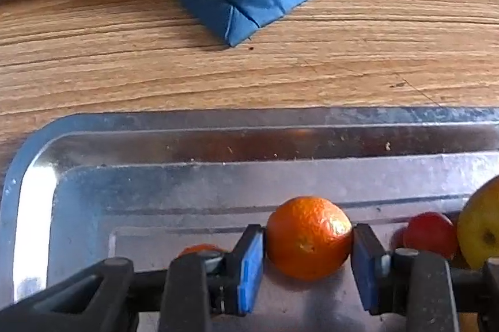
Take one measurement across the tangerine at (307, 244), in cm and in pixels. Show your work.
Real size ≈ 3.0 cm
Opposite edges: (307, 196), (307, 280)
Size in pixels = 280 - 196 = 84 px
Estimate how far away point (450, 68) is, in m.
0.24
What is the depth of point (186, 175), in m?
0.19
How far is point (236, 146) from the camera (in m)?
0.19
